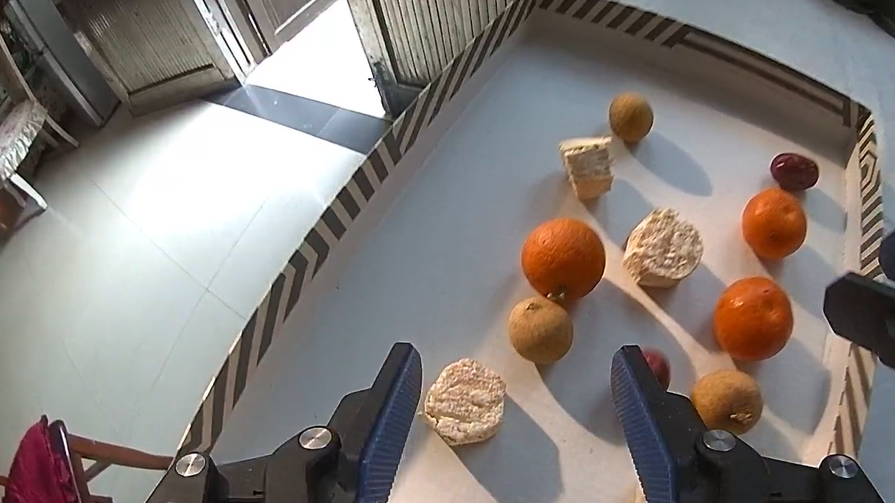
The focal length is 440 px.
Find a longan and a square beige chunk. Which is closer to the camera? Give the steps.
Longan: at (539, 329), depth ≈ 15.4 cm
Square beige chunk: at (588, 167), depth ≈ 18.4 cm
Compare the depths: 15.4 < 18.4
Closer to the camera: longan
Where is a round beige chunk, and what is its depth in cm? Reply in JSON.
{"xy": [663, 249], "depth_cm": 16.9}
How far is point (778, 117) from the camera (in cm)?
22.2
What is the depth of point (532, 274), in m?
0.164
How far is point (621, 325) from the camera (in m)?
0.175
